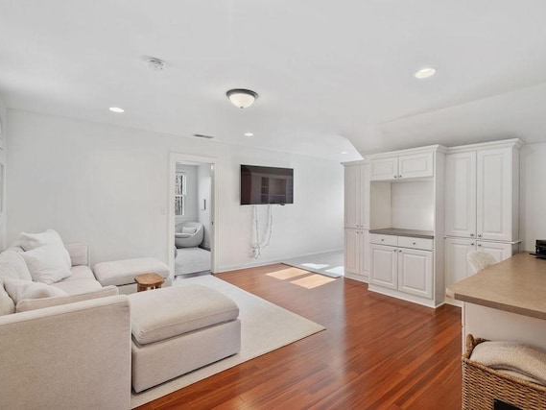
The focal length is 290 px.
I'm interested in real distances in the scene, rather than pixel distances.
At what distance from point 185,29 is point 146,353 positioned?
2205mm

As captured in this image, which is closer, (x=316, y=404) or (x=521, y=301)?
(x=521, y=301)

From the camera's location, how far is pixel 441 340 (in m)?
2.70

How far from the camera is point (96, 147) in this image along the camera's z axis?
166 inches

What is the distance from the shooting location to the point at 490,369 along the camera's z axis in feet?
4.13

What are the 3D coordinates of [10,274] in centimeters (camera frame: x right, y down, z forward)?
(-192, 51, 218)

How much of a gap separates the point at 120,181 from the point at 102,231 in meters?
0.77

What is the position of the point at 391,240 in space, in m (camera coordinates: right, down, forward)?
(1.69, 0.51, 3.99)

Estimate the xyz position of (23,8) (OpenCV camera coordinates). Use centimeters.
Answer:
(-145, -115, 174)

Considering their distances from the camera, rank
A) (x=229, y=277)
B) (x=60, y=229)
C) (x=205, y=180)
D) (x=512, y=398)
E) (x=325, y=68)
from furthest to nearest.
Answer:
1. (x=205, y=180)
2. (x=229, y=277)
3. (x=60, y=229)
4. (x=325, y=68)
5. (x=512, y=398)

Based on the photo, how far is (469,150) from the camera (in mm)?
3510

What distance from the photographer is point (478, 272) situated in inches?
78.2

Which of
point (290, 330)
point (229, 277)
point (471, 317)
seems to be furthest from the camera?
point (229, 277)

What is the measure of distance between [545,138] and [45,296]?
4.96 m

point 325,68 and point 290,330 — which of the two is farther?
point 290,330

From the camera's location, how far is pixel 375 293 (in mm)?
4125

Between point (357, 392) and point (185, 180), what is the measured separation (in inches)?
297

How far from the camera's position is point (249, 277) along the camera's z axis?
4.97 meters

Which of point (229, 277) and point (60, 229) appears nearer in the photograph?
point (60, 229)

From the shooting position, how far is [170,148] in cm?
483

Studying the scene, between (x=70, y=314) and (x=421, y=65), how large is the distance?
2962 millimetres

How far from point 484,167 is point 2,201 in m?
5.70

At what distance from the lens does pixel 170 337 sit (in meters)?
2.16
